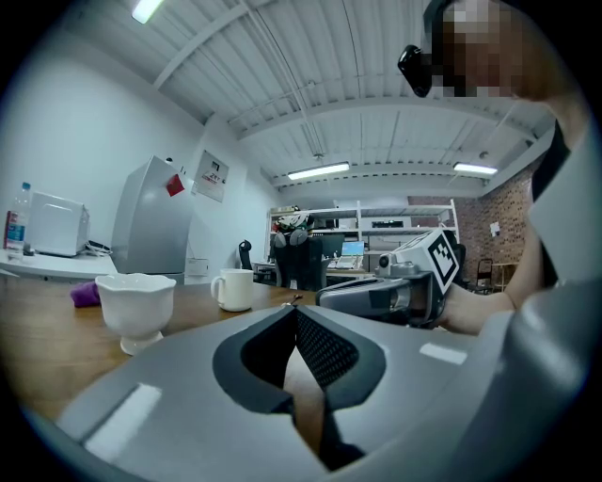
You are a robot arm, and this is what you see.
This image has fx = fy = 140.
**Question:** Report the depth value at point (x=174, y=267). A rough figure will do.
**Answer:** 3 feet

**Question:** Could you estimate how far point (x=327, y=232) is from the camera? A rough figure will do.
**Answer:** 9 feet

**Question:** Depth comparison between point (x=412, y=314) and point (x=287, y=169): which is farther?
**Answer:** point (x=287, y=169)

**Question:** Camera distance of point (x=270, y=161)? A rough figure will do.
**Answer:** 10 feet

